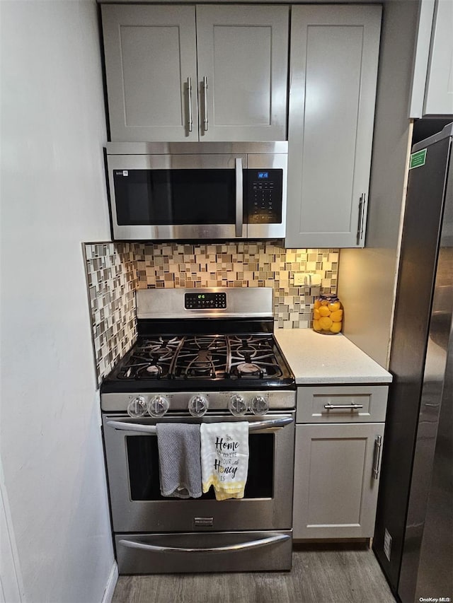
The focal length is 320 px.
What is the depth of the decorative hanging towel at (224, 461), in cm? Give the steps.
Opposite edges: (224, 422), (225, 500)
True span ≈ 31.6 cm
Apparent span = √((225 - 224)² + (500 - 422)²) = 78 px
Depth = focal length · true span / apparent span = 320 · 31.6 / 78 = 129.6 cm
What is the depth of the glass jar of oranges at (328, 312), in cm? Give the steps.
Opposite edges: (327, 295), (328, 335)
True span ≈ 23.3 cm
Apparent span = √((328 - 327)² + (335 - 295)²) = 40 px
Depth = focal length · true span / apparent span = 320 · 23.3 / 40 = 186.4 cm
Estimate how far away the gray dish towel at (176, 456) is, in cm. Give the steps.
Opposite edges: (178, 423), (180, 498)
True span ≈ 30.4 cm
Apparent span = √((180 - 178)² + (498 - 423)²) = 75 px
Depth = focal length · true span / apparent span = 320 · 30.4 / 75 = 129.7 cm
